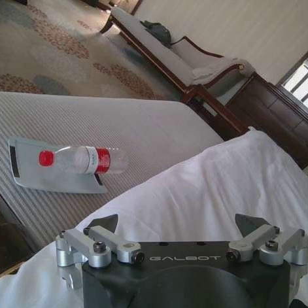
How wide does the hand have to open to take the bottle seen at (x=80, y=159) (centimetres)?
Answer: Approximately 6.1 cm.
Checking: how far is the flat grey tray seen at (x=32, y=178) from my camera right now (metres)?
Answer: Looks like 0.490 m.
